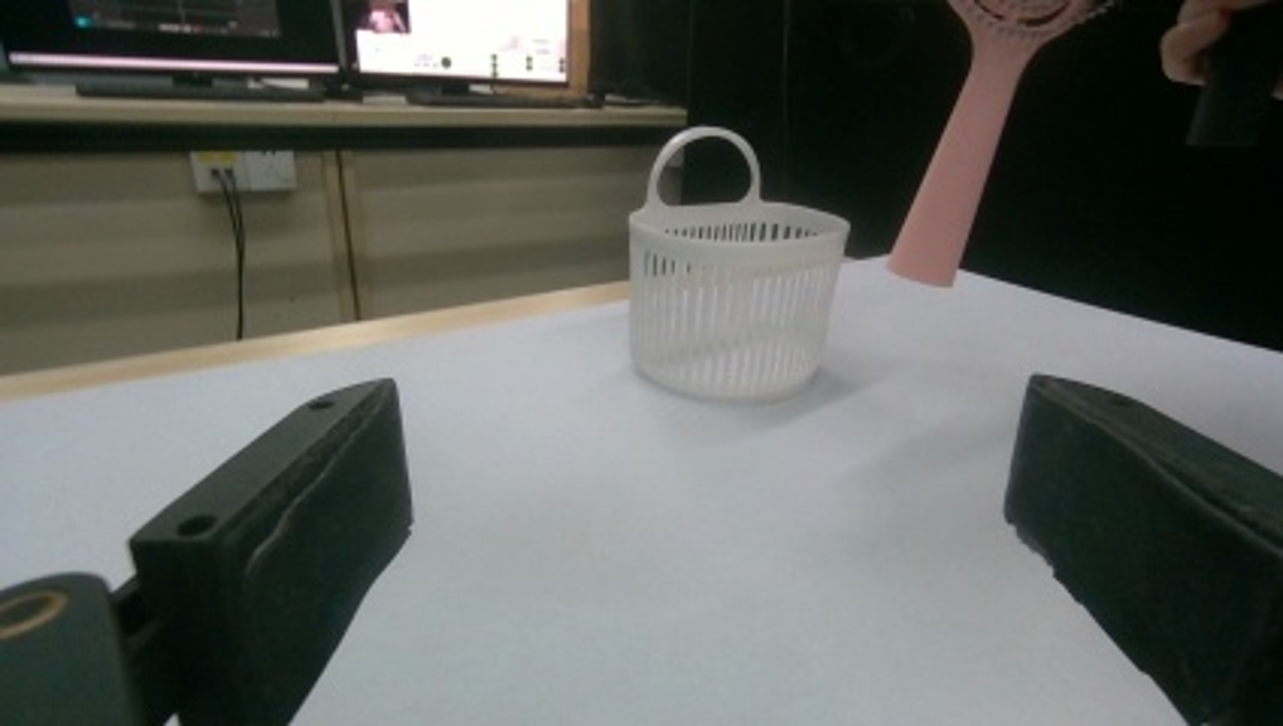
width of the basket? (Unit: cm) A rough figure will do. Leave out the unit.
12
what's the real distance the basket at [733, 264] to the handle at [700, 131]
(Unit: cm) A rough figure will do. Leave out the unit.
11
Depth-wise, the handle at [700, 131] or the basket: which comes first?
basket
